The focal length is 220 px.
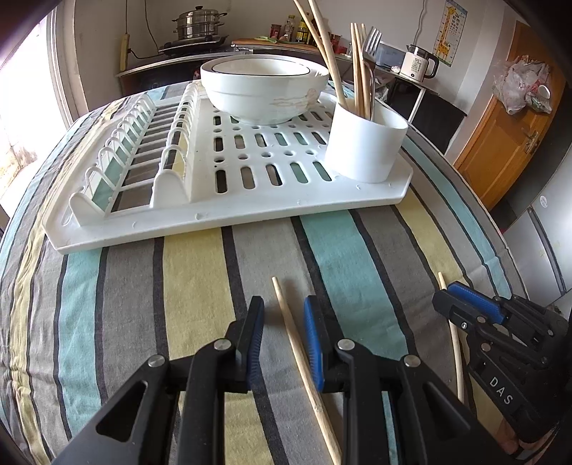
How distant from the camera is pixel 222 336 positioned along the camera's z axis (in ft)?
0.379

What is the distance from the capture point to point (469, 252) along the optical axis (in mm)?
177

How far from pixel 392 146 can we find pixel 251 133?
5.93 inches

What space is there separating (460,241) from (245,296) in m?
0.226

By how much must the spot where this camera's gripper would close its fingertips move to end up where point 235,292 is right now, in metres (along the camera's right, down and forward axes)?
(-0.029, -0.006, 0.001)

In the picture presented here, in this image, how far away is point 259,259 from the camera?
0.476 ft

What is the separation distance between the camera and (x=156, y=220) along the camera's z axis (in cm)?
13.8

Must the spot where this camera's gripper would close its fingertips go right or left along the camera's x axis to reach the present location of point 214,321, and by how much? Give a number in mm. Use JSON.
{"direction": "left", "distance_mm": 39}

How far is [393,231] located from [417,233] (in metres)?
0.030

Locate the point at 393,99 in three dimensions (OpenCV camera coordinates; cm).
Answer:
(82.9, -109.1, 121.3)

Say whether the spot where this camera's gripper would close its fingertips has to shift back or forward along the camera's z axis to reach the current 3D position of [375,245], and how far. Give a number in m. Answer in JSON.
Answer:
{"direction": "forward", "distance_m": 0.032}

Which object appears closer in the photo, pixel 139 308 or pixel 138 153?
pixel 139 308

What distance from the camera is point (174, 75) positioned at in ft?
2.809

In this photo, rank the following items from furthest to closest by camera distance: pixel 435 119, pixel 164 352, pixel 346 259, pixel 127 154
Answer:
1. pixel 435 119
2. pixel 127 154
3. pixel 346 259
4. pixel 164 352

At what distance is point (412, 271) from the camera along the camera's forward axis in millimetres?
154

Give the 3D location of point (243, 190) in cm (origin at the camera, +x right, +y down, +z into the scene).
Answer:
(-3.0, -4.4, 16.8)

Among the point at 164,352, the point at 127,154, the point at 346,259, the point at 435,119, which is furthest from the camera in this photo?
the point at 435,119

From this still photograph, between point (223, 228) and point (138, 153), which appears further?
point (138, 153)

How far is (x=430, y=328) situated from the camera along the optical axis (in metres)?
0.128

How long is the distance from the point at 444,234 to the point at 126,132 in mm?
382

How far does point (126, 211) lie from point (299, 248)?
13.9cm

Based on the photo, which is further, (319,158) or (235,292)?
(319,158)

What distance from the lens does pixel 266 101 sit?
185 millimetres

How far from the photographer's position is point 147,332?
0.355ft

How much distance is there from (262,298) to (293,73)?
0.890 ft

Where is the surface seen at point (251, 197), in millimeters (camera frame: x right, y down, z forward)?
(-23, -36, 161)

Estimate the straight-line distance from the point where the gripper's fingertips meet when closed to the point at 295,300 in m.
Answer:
0.009
